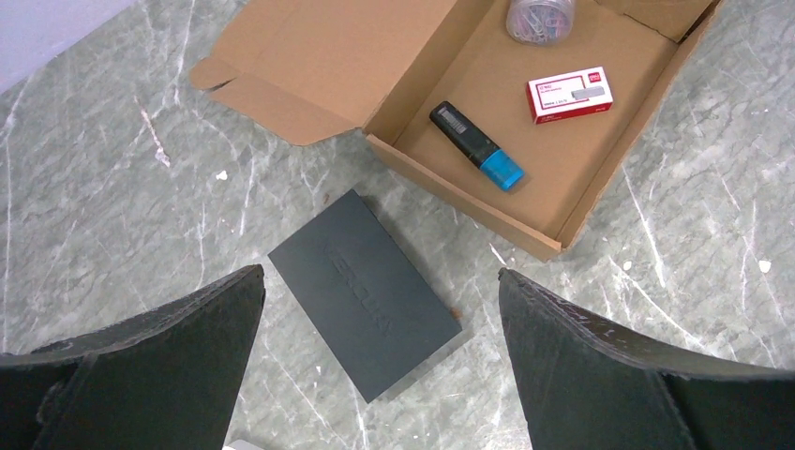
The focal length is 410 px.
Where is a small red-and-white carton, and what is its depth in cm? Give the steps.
Position in the image: (572, 94)
Edges: (530, 103), (609, 87)
Size in pixels = √((609 − 530)² + (103 − 87)²) = 81 px
Actual size ≈ 7.2 cm
Depth = focal length × actual size / size in pixels = 410 × 7.2 / 81 = 36.4 cm
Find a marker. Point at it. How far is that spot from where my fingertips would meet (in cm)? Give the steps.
Where the fingertips would meet: pixel (379, 275), depth ≈ 14.9 cm
Marker: pixel (472, 142), depth ≈ 37.2 cm
Ahead = object depth − fingertip depth = 37.2 − 14.9 = 22.3 cm
Right of the fingertips ≈ 7.6 cm
Down from the fingertips ≈ -9.5 cm
Distance = √(ahead² + right² + down²) = √(22.3² + 7.6² + (-9.5)²) = 25.4 cm
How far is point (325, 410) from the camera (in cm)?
35.9
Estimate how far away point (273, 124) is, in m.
0.345
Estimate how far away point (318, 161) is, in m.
0.410
